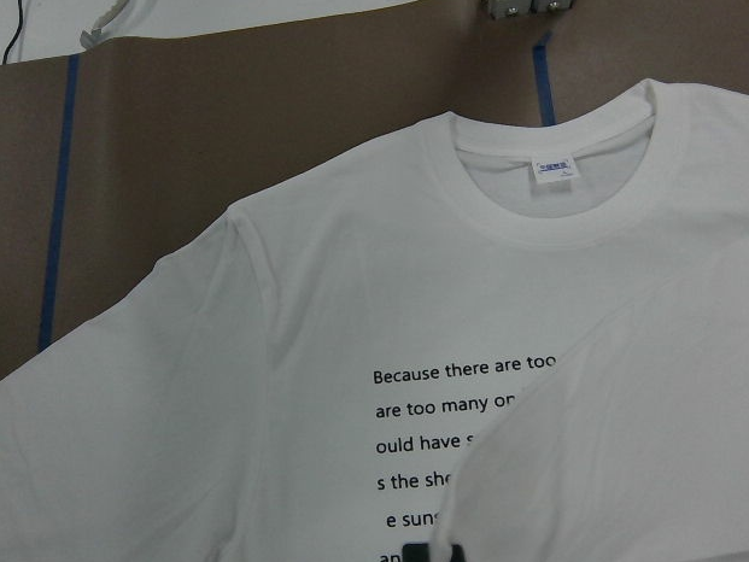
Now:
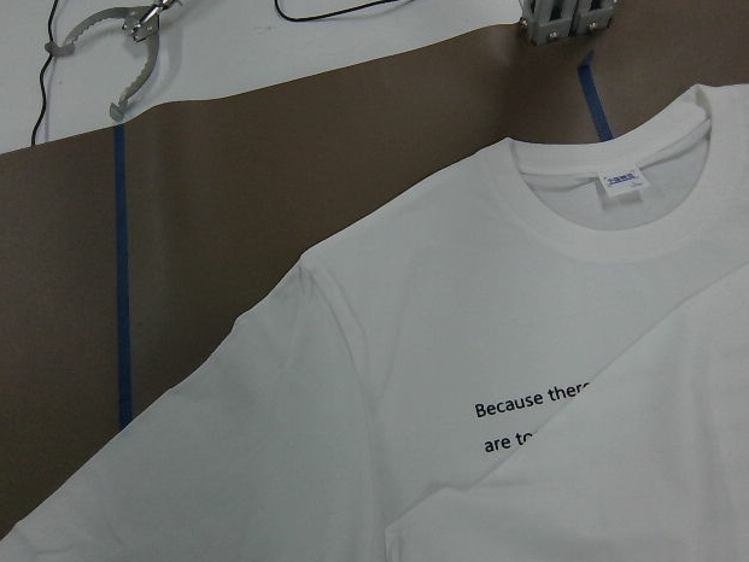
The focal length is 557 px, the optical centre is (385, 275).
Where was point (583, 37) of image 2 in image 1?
[543, 16]
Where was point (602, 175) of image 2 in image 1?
[535, 161]
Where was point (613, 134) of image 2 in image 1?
[556, 120]
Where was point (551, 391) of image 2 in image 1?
[448, 367]
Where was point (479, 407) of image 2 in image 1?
[377, 373]
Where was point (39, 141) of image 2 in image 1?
[11, 60]
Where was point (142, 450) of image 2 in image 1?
[56, 375]
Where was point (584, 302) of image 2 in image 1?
[495, 284]
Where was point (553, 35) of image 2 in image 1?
[512, 10]
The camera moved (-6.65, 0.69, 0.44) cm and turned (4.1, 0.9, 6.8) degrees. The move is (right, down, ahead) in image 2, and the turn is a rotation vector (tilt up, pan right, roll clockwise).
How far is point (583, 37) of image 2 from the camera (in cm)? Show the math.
In image 1: (543, 16)
Lens distortion: small
With the camera's turn undone = (543, 16) rotated by (-4.1, -0.9, -6.8) degrees = (501, 48)
Disparity in x = 501 − 583 = -82 px
Pixels from centre = 501 − 385 = 116 px
Depth = (focal length × move right − pixels from centre × move ahead) ÷ disparity = (557 × (-6.65) − 116 × 0.44) ÷ (-82) = (-3704.05 − 51.04) ÷ (-82) = -3755.09 ÷ (-82) = 45.8 cm
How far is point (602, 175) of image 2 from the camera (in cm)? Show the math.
In image 1: (535, 161)
Lens distortion: small
With the camera's turn undone = (535, 161) rotated by (-4.1, -0.9, -6.8) degrees = (512, 186)
Disparity in x = 512 − 602 = -90 px
Pixels from centre = 512 − 385 = 127 px
Depth = (focal length × move right − pixels from centre × move ahead) ÷ disparity = (557 × (-6.65) − 127 × 0.44) ÷ (-90) = (-3704.05 − 55.88) ÷ (-90) = -3759.93 ÷ (-90) = 41.8 cm
